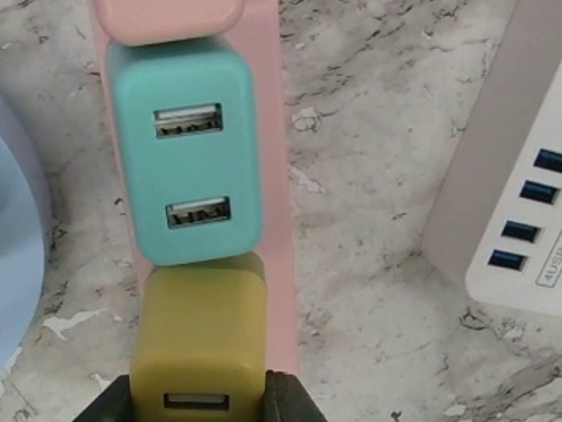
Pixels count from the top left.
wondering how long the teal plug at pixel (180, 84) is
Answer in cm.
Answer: Around 4.1 centimeters.
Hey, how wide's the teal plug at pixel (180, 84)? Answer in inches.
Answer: Around 1.0 inches.
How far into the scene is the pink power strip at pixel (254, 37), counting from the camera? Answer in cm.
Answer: Around 16.4 centimeters.
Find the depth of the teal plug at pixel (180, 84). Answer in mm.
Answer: Around 121 millimeters.
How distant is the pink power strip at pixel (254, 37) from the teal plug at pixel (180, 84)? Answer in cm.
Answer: Around 5.2 centimeters.
